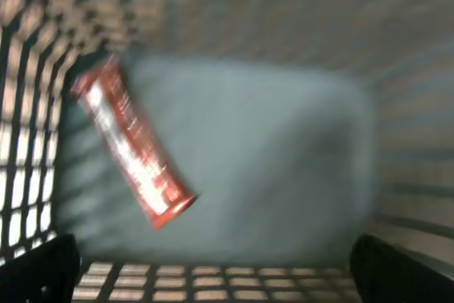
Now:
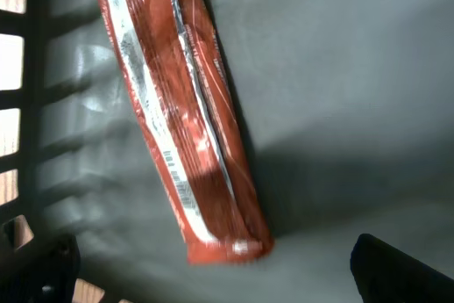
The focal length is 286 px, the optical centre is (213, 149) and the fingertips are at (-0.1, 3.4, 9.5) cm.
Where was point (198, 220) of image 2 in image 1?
[156, 200]
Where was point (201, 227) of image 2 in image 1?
[157, 205]
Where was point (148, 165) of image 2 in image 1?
[125, 187]
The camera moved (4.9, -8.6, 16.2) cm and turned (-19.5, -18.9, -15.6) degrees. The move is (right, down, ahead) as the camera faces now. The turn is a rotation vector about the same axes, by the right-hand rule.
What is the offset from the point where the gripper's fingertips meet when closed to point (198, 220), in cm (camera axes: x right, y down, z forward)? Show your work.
Match in image 1: (156, 200)
Lens distortion: small
Corrected for the turn = (156, 200) rotated by (19.5, 18.9, 15.6) degrees = (253, 98)
Shift in y = 98 - 220 = -122 px
Pixels from centre = 98 - 149 = -51 px
Depth = (focal length * move down - pixels from centre * move ahead) / shift = (286 * (-8.6) - (-51) * 16.2) / (-122) = (-2459.6 - (-826.2)) / (-122) = -1633.4 / (-122) = 13.4 cm
Right of the camera = (x - centre x) * depth / focal length = (198 - 213) * 13.4 / 286 = -0.7 cm
Down from the camera = (y - centre y) * depth / focal length = (220 - 149) * 13.4 / 286 = 3.3 cm
From the fingertips = (right, down, depth) - fingertips = (-0.7, 3.3, 13.4) - (-0.1, 3.4, 9.5) = (-0.6, -0.1, 3.9) cm
Between the fingers? no
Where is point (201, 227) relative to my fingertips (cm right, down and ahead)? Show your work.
Match in image 1: (157, 205)
Lens distortion: small
Corrected for the turn = (157, 205) rotated by (19.5, 18.9, 15.6) degrees = (253, 103)
Shift in y = 103 - 227 = -124 px
Pixels from centre = 103 - 149 = -46 px
Depth = (focal length * move down - pixels from centre * move ahead) / shift = (286 * (-8.6) - (-46) * 16.2) / (-124) = (-2459.6 - (-745.2)) / (-124) = -1714.4 / (-124) = 13.8 cm
Right of the camera = (x - centre x) * depth / focal length = (201 - 213) * 13.8 / 286 = -0.6 cm
Down from the camera = (y - centre y) * depth / focal length = (227 - 149) * 13.8 / 286 = 3.8 cm
From the fingertips = (right, down, depth) - fingertips = (-0.6, 3.8, 13.8) - (-0.1, 3.4, 9.5) = (-0.5, 0.4, 4.3) cm
Between the fingers? no
